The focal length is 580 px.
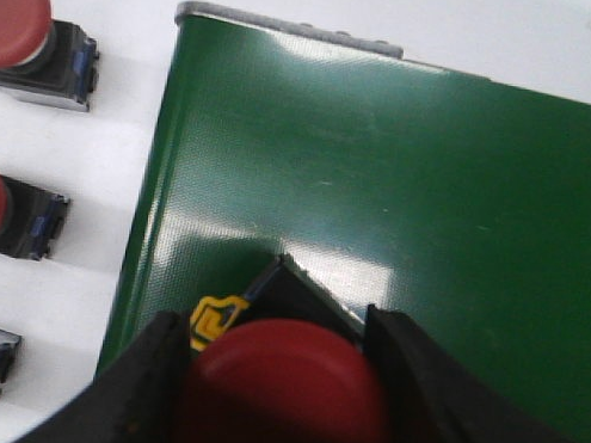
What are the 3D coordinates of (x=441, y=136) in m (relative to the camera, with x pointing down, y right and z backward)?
(-0.029, 0.051, -0.206)

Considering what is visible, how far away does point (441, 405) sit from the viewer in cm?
8.6

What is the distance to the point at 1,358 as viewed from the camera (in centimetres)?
23.2

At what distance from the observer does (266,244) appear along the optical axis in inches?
7.78

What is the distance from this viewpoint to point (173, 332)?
110 mm

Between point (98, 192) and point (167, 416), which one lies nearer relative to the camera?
point (167, 416)

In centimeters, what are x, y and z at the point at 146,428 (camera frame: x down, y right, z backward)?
(3.1, -2.2, -8.7)

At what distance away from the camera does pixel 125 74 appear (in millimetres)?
265

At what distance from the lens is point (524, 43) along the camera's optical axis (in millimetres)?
284

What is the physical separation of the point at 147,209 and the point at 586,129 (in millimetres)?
155

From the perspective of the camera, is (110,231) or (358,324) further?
(110,231)

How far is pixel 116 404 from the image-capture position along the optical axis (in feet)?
0.27

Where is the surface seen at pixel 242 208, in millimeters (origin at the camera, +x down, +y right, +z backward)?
(-4, -18, -198)

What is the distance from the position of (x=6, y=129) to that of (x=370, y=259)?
17.3cm

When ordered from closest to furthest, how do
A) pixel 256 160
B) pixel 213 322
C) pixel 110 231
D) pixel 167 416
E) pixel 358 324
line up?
pixel 167 416, pixel 358 324, pixel 213 322, pixel 256 160, pixel 110 231

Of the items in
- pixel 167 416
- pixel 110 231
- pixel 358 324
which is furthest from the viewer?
pixel 110 231

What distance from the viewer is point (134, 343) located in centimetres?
10.5

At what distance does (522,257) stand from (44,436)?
17.2 cm

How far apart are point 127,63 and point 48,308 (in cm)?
11.5

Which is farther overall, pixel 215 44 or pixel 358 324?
pixel 215 44

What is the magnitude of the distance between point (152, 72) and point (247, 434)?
0.674 ft

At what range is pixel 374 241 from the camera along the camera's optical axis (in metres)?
0.20

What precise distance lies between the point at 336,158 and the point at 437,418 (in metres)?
0.13
